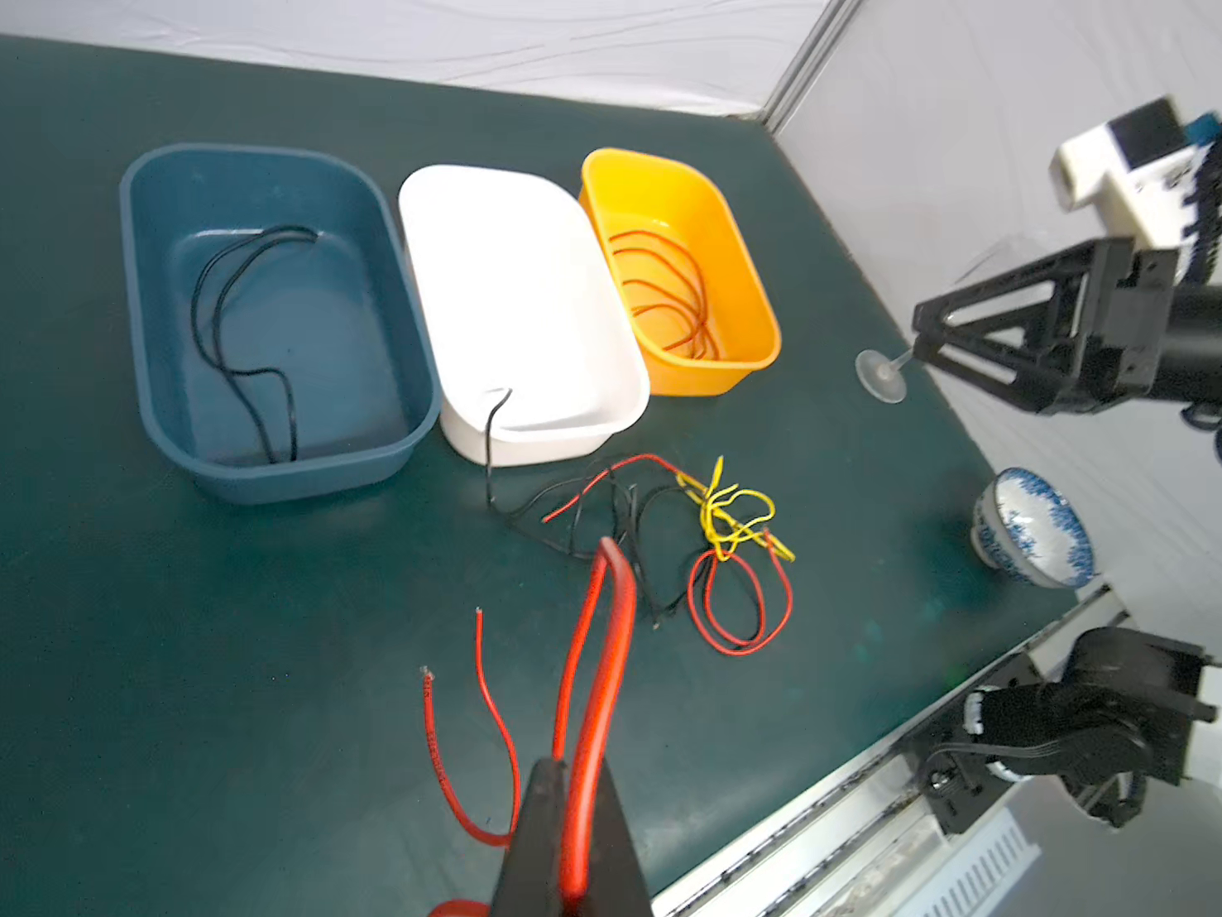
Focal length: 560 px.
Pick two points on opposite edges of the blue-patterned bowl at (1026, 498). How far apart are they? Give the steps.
True size ~ 12.5 cm
Edge pixels: (980, 497), (1094, 576)
Size in the image = sqrt((1094 - 980)**2 + (576 - 497)**2) = 139 px
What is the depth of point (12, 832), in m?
0.262
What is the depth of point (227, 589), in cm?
33.4
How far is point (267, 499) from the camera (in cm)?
34.8
